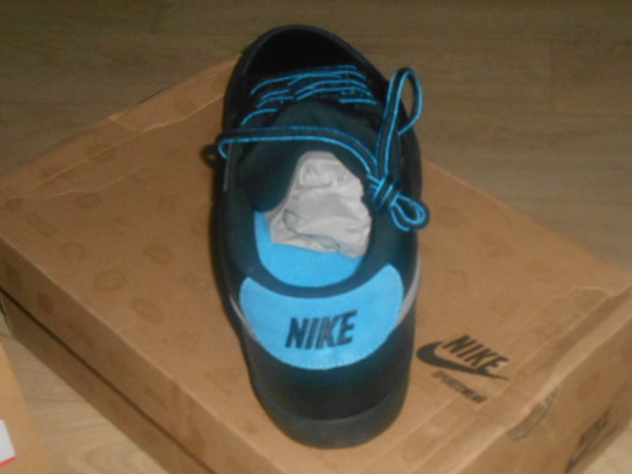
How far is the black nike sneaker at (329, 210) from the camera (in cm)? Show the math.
Opposite edges: (302, 24), (321, 448)
True size across the line of sight ≈ 22.6 cm
Size in the image = √((321 − 302)² + (448 − 24)²) = 424 px
Focal length ≈ 1200 px
Distance = focal length × true size / size in the image = 1200 × 22.6 / 424 = 64.0 cm
